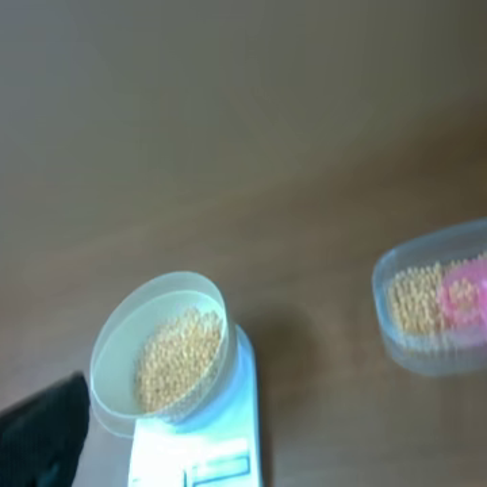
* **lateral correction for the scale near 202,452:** left
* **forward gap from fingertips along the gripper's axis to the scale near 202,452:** 25.5 cm
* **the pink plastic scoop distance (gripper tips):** 38.2 cm
